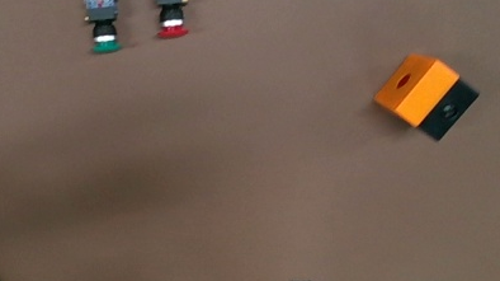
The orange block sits 21.6 inches from the camera.
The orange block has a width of 2.9 inches.
